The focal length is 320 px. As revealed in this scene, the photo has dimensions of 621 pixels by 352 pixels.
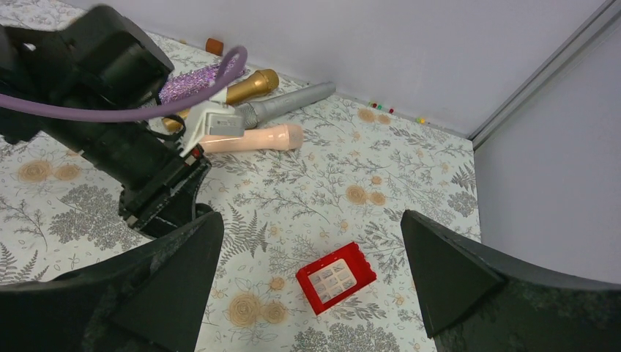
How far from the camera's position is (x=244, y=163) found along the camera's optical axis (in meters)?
0.548

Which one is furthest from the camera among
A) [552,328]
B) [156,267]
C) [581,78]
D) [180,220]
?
[581,78]

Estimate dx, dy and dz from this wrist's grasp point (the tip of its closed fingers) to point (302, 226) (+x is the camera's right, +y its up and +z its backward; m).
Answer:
(-0.016, -0.057, -0.361)

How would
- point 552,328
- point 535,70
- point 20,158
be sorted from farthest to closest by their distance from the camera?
1. point 535,70
2. point 20,158
3. point 552,328

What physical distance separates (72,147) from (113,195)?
0.213m

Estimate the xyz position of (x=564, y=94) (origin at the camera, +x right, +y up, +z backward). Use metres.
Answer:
(0.424, 0.142, -0.528)

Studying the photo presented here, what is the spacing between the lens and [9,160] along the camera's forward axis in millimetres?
458

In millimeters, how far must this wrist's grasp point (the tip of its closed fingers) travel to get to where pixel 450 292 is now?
70

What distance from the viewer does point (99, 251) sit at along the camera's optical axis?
424 mm

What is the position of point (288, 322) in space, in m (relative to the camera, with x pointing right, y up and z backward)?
(-0.034, -0.195, -0.431)

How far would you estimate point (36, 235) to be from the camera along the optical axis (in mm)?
416

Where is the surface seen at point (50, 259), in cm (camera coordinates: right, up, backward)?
(-33.9, -10.3, -40.5)

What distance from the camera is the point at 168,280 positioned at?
0.310 feet

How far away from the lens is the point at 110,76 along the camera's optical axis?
10.17 inches

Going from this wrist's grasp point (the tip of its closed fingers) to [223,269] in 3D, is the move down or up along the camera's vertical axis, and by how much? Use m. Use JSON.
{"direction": "down", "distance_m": 0.109}

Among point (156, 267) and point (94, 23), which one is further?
point (94, 23)

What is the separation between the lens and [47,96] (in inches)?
9.88

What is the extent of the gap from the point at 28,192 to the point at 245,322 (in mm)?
356

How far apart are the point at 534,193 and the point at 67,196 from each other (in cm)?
73.5

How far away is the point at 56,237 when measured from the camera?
0.420 m

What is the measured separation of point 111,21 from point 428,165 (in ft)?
1.863

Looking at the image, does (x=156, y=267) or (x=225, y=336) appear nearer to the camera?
(x=156, y=267)

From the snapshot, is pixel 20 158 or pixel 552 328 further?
pixel 20 158

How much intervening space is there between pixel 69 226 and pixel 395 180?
20.65 inches

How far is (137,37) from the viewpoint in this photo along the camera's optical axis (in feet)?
0.851

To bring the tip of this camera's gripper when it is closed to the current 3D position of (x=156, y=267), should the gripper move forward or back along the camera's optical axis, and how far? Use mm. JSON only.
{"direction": "back", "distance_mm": 61}

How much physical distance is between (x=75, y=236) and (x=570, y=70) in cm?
81.3
